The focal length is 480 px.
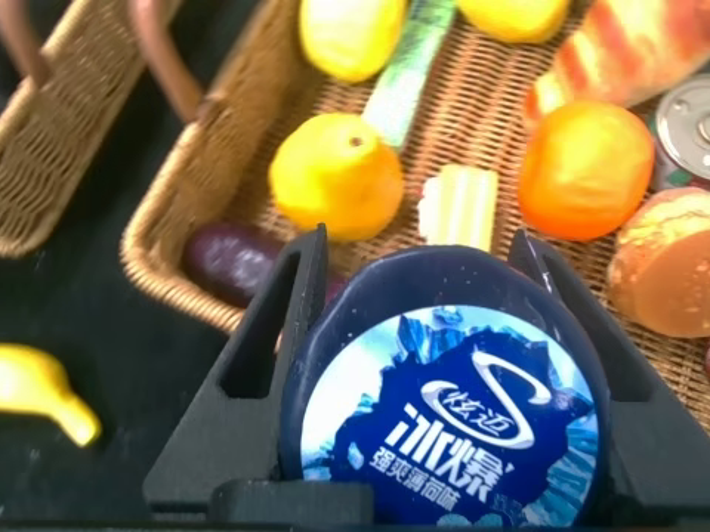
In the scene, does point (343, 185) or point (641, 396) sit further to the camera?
point (343, 185)

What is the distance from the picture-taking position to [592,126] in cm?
22.2

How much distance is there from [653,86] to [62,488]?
386mm

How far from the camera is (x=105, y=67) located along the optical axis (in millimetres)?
312

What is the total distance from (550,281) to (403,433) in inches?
2.12

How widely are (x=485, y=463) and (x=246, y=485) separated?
0.031 meters

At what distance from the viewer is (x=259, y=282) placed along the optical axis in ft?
0.818

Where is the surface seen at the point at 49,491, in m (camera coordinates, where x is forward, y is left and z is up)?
(0.271, 0.168, -0.124)

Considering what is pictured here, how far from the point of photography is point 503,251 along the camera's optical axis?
28.4 cm

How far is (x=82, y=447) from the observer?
277 millimetres

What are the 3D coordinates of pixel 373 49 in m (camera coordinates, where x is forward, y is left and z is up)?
(0.276, -0.011, 0.124)

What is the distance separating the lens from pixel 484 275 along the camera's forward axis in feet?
0.223

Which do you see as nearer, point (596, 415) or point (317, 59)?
point (596, 415)

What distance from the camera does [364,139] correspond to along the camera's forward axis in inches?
8.52

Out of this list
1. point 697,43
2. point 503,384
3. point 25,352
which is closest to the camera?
point 503,384

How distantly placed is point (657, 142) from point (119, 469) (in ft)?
1.151

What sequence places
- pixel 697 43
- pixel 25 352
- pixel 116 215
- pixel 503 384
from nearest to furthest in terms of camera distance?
pixel 503 384 < pixel 697 43 < pixel 25 352 < pixel 116 215

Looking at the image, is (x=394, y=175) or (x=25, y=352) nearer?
(x=394, y=175)

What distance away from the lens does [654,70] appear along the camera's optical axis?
0.237 meters

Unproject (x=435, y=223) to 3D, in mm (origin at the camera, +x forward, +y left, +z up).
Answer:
(263, -45, 23)

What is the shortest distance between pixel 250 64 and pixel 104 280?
15.9 centimetres

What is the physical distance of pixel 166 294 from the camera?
22.6 cm

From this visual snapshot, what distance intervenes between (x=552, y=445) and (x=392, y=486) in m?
0.022
